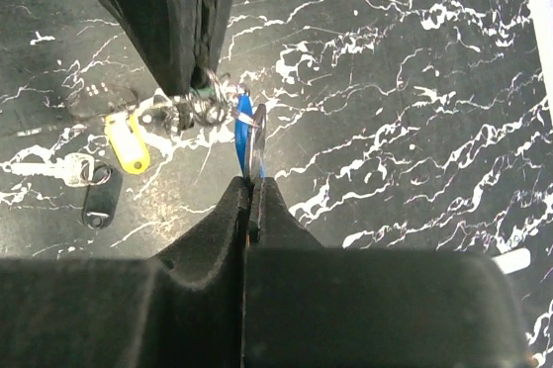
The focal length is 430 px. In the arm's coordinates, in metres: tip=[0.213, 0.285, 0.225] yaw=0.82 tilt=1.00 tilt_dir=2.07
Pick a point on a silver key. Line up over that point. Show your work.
Silver key: at (72, 169)
Going straight down, the gripper lands at: (145, 169)
Gap right in the image ≈ -0.052 m
Gap up in the image ≈ 0.002 m
Image right, in the arm's axes = (cos(yaw), sin(yaw)) = (cos(0.82), sin(0.82)) = (0.682, 0.731)
Image up, in the arm's axes = (-sin(yaw), cos(yaw)) = (-0.731, 0.682)
Move = gap right * image right + gap up * image up = -0.052 * (0.682, 0.731) + 0.002 * (-0.731, 0.682) = (-0.037, -0.037) m
Goal = tip + move = (0.213, 0.285) + (-0.037, -0.037) = (0.176, 0.248) m
Length of the move = sqrt((-0.037)^2 + (-0.037)^2) = 0.052 m
Lined up before moving (within 0.02 m)? 0.052 >= 0.02, so no
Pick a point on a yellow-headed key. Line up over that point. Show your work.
Yellow-headed key: at (122, 125)
Going straight down, the gripper lands at: (145, 169)
Gap right in the image ≈ -0.019 m
Gap up in the image ≈ 0.035 m
Image right, in the arm's axes = (cos(yaw), sin(yaw)) = (cos(0.82), sin(0.82)) = (0.682, 0.731)
Image up, in the arm's axes = (-sin(yaw), cos(yaw)) = (-0.731, 0.682)
Move = gap right * image right + gap up * image up = -0.019 * (0.682, 0.731) + 0.035 * (-0.731, 0.682) = (-0.039, 0.010) m
Goal = tip + move = (0.213, 0.285) + (-0.039, 0.010) = (0.174, 0.295) m
Length of the move = sqrt((-0.039)^2 + 0.010^2) = 0.040 m
Lined up before moving (within 0.02 m)? 0.040 >= 0.02, so no
